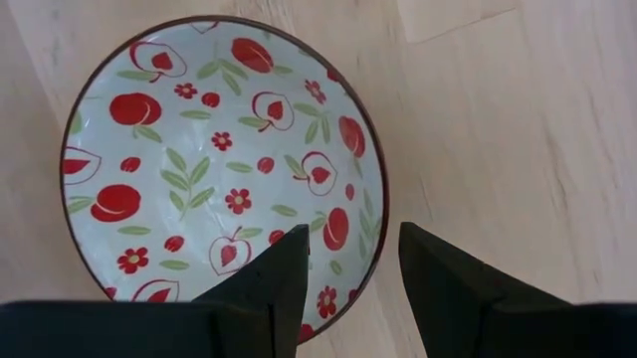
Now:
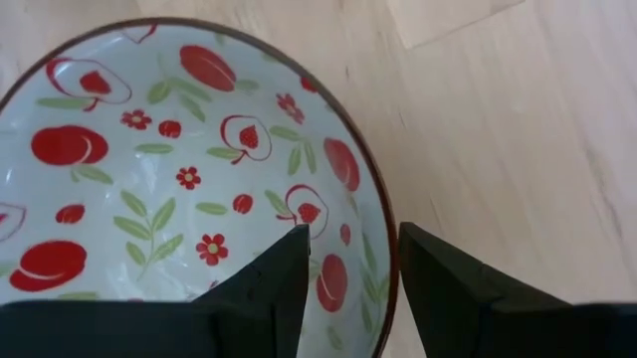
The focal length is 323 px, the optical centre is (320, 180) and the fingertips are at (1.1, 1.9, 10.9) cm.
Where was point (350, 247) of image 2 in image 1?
[353, 201]
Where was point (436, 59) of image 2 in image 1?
[433, 54]
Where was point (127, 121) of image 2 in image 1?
[179, 91]
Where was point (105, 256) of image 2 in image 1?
[154, 200]
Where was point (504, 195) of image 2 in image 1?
[477, 171]
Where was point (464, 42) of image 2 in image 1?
[457, 41]
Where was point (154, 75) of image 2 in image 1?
[208, 57]
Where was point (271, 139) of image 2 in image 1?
[294, 113]
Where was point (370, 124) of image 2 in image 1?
[375, 106]
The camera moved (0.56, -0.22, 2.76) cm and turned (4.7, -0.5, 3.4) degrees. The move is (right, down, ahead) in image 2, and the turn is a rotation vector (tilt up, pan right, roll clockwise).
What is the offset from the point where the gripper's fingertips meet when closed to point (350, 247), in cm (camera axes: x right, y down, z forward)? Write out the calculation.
In image 1: (353, 201)
Lens distortion: small
With the camera's turn undone = (353, 201) rotated by (-4.7, 0.5, -3.4) degrees = (358, 226)
Shift in y = 226 − 247 = -21 px
Pixels from centre = 226 − 180 = 46 px
Depth = (focal length × move down − pixels from centre × move ahead) / shift = (323 × (-0.22) − 46 × 2.76) / (-21) = (-71.06 − 126.96) / (-21) = -198.02 / (-21) = 9.4 cm
Right of the camera = (x − centre x) × depth / focal length = (350 − 320) × 9.4 / 323 = 0.9 cm
Down from the camera = (y − centre y) × depth / focal length = (247 − 180) × 9.4 / 323 = 1.9 cm
Offset = (right, down, depth) − fingertips = (0.9, 1.9, 9.4) − (1.1, 1.9, 10.9) = (-0.2, 0.0, -1.5) cm
Between the fingers? yes
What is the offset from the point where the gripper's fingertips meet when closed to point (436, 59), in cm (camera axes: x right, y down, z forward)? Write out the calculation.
In image 1: (433, 54)
Lens distortion: small
With the camera's turn undone = (433, 54) rotated by (-4.7, 0.5, -3.4) degrees = (426, 77)
Shift in y = 77 − 59 = 18 px
Pixels from centre = 77 − 180 = -103 px
Depth = (focal length × move down − pixels from centre × move ahead) / shift = (323 × (-0.22) − (-103) × 2.76) / 18 = (-71.06 − (-284.28)) / 18 = 213.22 / 18 = 11.8 cm
Right of the camera = (x − centre x) × depth / focal length = (436 − 320) × 11.8 / 323 = 4.2 cm
Down from the camera = (y − centre y) × depth / focal length = (59 − 180) × 11.8 / 323 = -4.4 cm
Offset = (right, down, depth) − fingertips = (4.2, -4.4, 11.8) − (1.1, 1.9, 10.9) = (3.1, -6.3, 0.9) cm
Between the fingers? no
